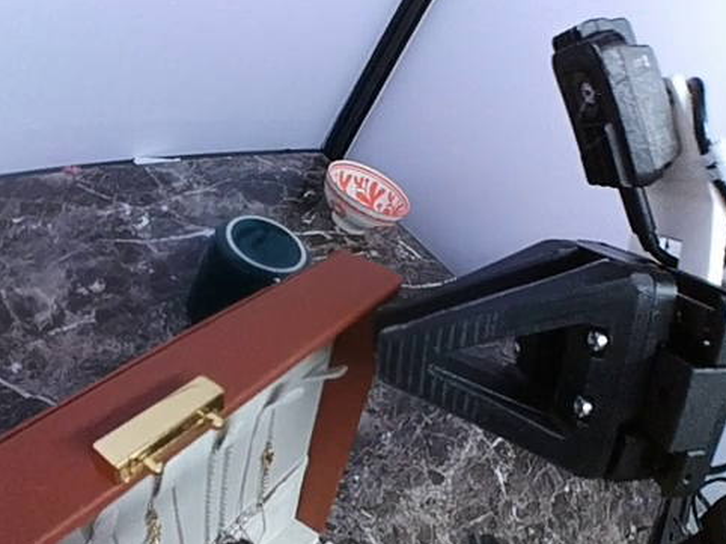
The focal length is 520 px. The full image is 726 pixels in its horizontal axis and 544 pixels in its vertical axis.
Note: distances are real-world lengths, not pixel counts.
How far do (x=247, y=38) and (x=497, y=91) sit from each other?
1.154 ft

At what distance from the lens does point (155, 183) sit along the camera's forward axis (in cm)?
54.0

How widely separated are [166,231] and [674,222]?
0.455 meters

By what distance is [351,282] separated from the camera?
183mm

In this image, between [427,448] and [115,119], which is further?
[115,119]

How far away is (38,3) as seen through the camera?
0.362 metres

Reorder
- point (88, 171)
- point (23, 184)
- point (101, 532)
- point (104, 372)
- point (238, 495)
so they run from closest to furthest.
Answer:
point (101, 532)
point (238, 495)
point (104, 372)
point (23, 184)
point (88, 171)

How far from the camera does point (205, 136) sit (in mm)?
650

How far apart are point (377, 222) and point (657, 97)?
48.8cm

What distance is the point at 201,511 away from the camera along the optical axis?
16.8 centimetres

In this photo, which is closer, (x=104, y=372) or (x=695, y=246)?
(x=695, y=246)

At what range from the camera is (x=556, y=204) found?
674mm

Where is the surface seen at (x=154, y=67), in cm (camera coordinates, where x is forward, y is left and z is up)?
(51.4, 23.0, 23.0)

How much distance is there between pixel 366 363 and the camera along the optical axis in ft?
0.684

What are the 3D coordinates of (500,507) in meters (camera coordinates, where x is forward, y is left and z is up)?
(0.424, -0.126, -0.211)

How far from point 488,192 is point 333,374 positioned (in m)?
0.581

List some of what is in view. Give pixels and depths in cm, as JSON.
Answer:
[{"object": "gold clasp", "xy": [157, 430], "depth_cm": 9.6}, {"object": "dark green mug", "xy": [249, 261], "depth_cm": 38.0}]

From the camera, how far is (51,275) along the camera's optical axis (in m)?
0.378
